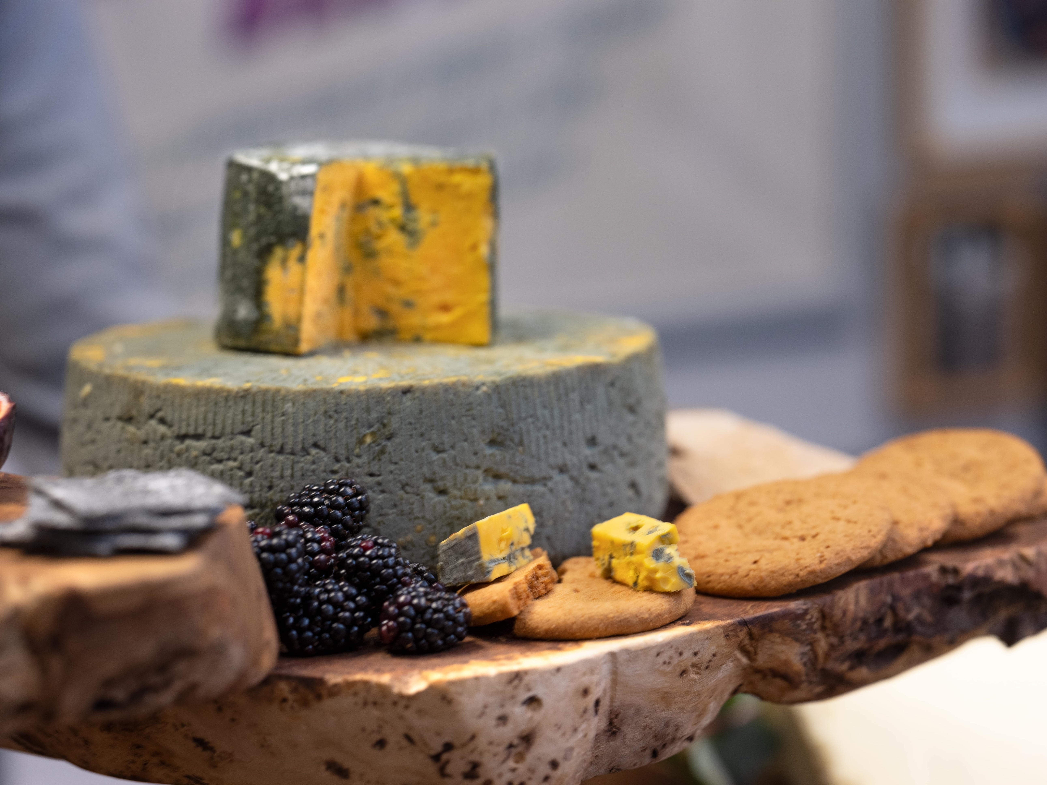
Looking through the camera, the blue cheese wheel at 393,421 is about 0.470 meters away.
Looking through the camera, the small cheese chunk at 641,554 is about 0.452 meters away.
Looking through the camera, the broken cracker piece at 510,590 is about 0.443 meters away.
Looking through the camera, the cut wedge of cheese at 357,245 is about 0.542 meters away.
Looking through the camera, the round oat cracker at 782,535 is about 0.483 meters away.
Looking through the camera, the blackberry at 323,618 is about 0.431 meters away.
